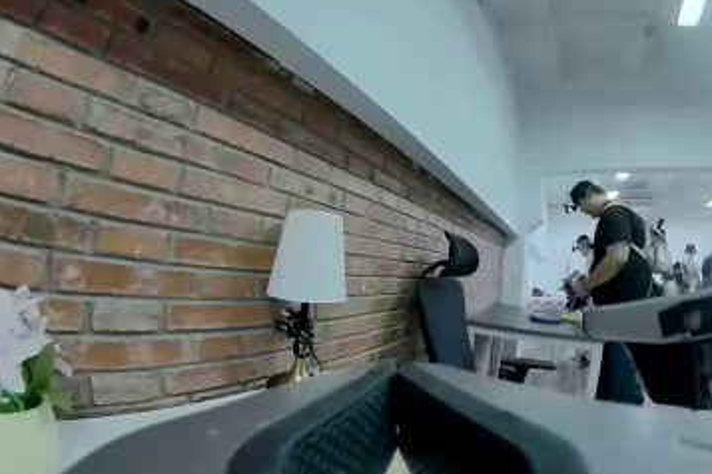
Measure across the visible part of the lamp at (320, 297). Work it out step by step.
True size ≈ 13.8 cm
Endpoints: (274, 297), (346, 297)
Size in pixels = 346 - 274 = 72 px
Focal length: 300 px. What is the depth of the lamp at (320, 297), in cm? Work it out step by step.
Distance = focal length · true size / size in pixels = 300 · 13.8 / 72 = 57.5 cm
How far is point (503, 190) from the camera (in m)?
2.22
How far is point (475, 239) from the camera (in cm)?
202.7
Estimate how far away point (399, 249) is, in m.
1.12
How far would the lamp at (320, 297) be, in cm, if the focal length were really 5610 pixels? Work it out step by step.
Distance = focal length · true size / size in pixels = 5610 · 13.8 / 72 = 1075.2 cm
